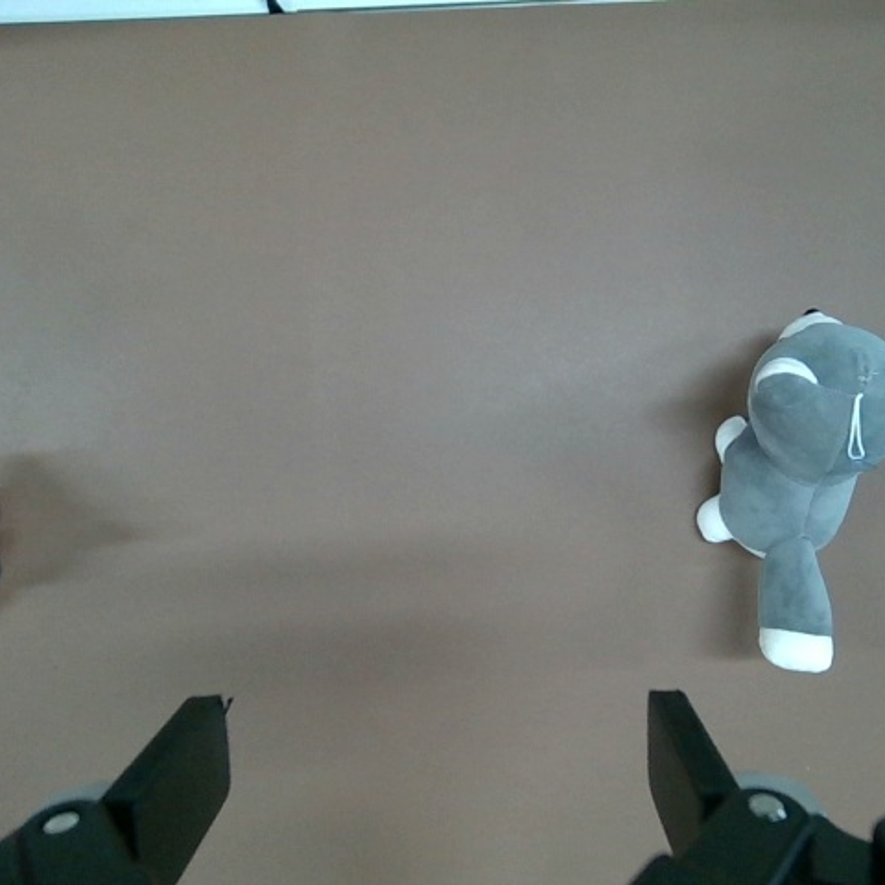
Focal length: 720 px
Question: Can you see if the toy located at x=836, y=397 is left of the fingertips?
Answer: No.

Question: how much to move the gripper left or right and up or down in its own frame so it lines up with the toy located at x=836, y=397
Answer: The gripper should go 25.6cm right and 5.5cm up.

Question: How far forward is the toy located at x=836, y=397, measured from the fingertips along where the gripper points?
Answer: 33.3cm along the approach axis.

